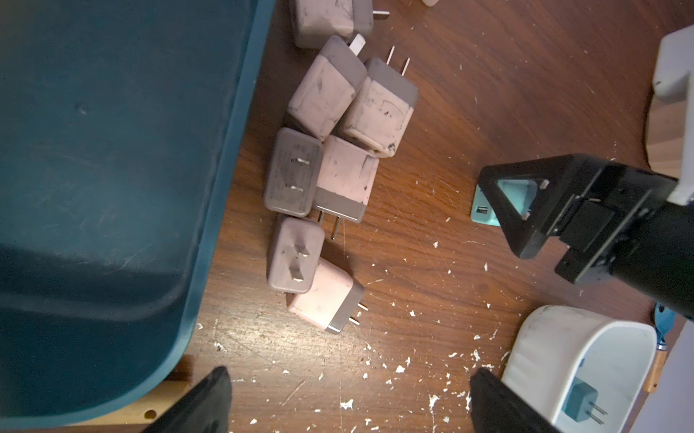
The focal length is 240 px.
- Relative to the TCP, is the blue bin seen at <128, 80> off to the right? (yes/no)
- no
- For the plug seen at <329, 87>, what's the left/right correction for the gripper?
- 0.010 m left
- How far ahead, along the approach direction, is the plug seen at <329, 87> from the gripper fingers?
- 0.086 m
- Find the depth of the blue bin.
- 0.134 m
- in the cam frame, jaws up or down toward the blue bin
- up
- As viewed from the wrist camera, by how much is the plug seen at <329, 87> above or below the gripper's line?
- 0.091 m up
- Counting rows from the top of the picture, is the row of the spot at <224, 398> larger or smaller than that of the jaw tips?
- larger
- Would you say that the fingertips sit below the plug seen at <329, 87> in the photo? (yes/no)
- yes
